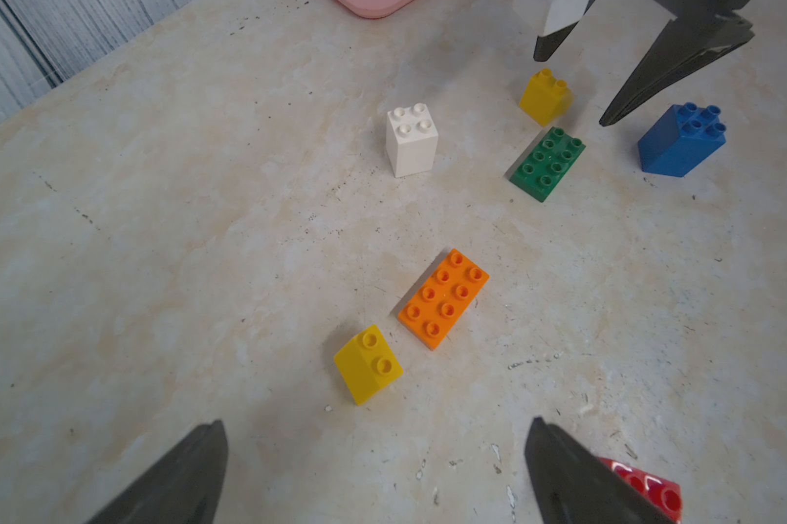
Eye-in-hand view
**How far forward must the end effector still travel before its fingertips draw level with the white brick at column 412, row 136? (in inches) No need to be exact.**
7in

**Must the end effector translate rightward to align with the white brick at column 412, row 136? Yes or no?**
yes

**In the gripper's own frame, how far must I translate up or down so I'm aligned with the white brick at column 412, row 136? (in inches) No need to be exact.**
up: 2in

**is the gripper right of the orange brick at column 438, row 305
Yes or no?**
no

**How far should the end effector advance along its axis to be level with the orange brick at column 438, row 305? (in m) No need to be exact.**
0.11m

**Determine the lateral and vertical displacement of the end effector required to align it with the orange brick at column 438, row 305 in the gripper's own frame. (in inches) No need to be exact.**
right: 2in, down: 2in

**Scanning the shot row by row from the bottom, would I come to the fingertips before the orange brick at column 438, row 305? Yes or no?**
yes

